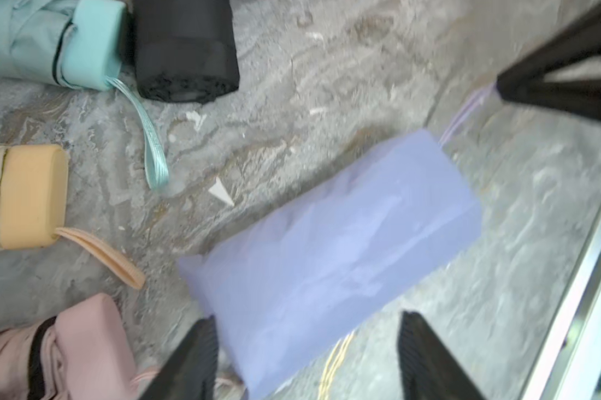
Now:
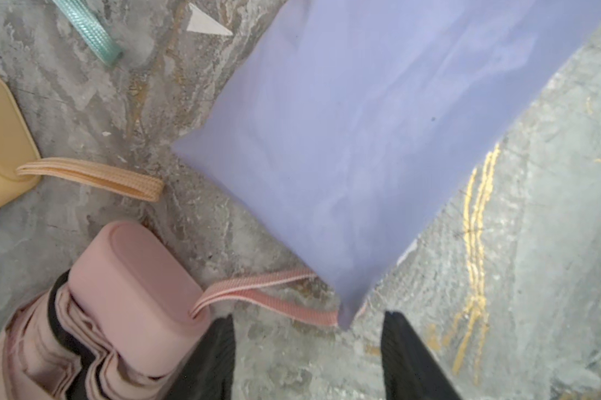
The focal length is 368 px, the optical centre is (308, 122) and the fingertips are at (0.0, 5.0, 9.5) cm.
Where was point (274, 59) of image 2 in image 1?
[262, 240]
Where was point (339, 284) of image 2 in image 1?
[252, 387]
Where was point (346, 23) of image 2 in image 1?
[304, 239]
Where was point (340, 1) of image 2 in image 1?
[306, 229]
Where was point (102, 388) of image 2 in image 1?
out of view
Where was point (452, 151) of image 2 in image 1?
[330, 327]
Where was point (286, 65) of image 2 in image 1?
[268, 246]
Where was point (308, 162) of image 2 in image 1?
[260, 304]
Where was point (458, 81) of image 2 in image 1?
[345, 291]
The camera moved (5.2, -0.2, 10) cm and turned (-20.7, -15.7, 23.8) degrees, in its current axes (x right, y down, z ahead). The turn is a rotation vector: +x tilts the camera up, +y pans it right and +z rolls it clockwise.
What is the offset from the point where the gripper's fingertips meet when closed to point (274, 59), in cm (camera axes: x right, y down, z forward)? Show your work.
In image 1: (262, 240)
Lens distortion: small
Corrected for the turn = (262, 240) rotated by (20.7, 15.7, -23.8) degrees = (385, 94)
Parallax in x = 385 - 274 = 111 px
Pixels from centre = 385 - 308 = 77 px
Depth = (focal length × move right - pixels from centre × move ahead) / parallax = (368 × 5.2 - 77 × 10) / 111 = (1913.6 - 770) / 111 = 1143.6 / 111 = 10.3 cm
Right of the camera = (x - centre x) × depth / focal length = (274 - 308) × 10.3 / 368 = -1.0 cm
Down from the camera = (y - centre y) × depth / focal length = (59 - 122) × 10.3 / 368 = -1.8 cm
Offset = (right, down, depth) - fingertips = (-1.0, -1.8, 10.3) - (0.0, 5.0, 9.5) = (-1.0, -6.8, 0.8) cm
If I closed now, would that point be between the fingertips? no
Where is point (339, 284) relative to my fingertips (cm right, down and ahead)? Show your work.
In image 1: (252, 387)
Lens distortion: small, but non-square pixels can throw off triangulation
Depth ≈ 10.9 cm
Right of the camera ≈ 0.9 cm
Down from the camera ≈ 4.5 cm
Offset = (right, down, depth) - fingertips = (0.9, 4.5, 10.9) - (0.0, 5.0, 9.5) = (0.9, -0.5, 1.4) cm
If I closed now, would that point be between the fingertips? maybe
